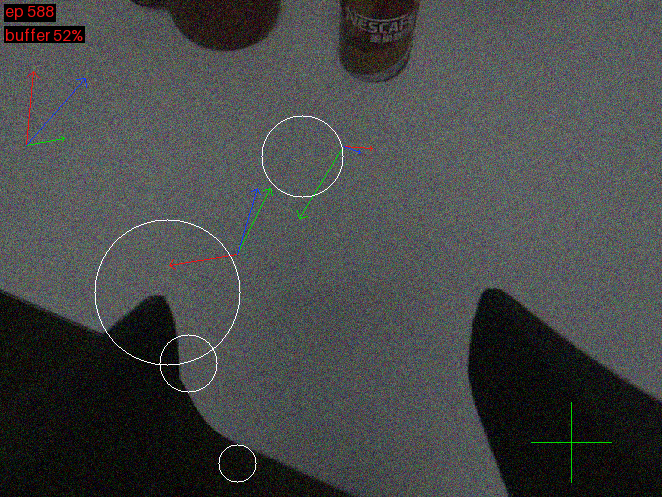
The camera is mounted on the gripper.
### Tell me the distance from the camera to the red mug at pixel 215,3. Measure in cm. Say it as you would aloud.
Thirty-nine centimetres

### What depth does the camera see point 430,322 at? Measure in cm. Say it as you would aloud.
Thirty-four centimetres

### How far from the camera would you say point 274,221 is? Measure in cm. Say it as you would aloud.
Thirty-seven centimetres

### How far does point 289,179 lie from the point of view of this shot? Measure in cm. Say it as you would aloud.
Thirty-nine centimetres

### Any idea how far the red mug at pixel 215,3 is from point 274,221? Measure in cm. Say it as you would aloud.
Sixteen centimetres

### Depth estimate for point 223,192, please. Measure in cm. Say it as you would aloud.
Thirty-eight centimetres

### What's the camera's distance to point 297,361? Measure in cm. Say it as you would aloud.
Thirty-three centimetres

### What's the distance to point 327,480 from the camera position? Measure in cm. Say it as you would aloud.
Thirty-one centimetres

